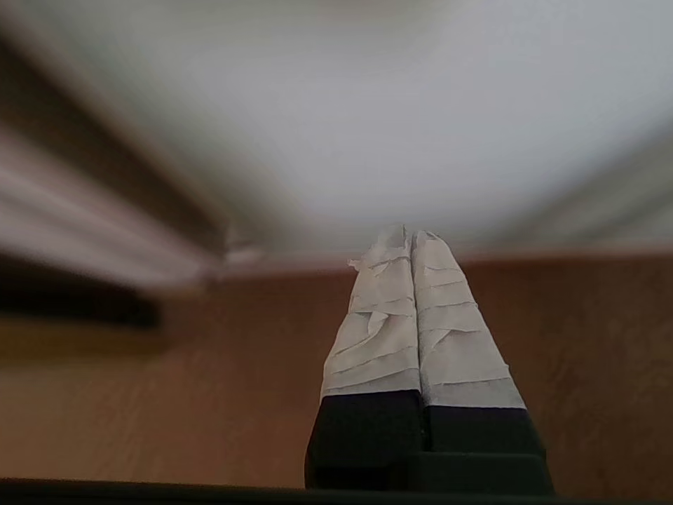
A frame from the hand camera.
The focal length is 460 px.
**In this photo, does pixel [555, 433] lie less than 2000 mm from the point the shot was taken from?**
Yes

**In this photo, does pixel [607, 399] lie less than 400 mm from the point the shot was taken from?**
No

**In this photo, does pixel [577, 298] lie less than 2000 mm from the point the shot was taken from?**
Yes

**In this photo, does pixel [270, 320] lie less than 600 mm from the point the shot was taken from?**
No

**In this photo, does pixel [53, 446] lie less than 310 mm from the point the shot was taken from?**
No

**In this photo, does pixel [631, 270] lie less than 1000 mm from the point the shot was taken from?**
Yes

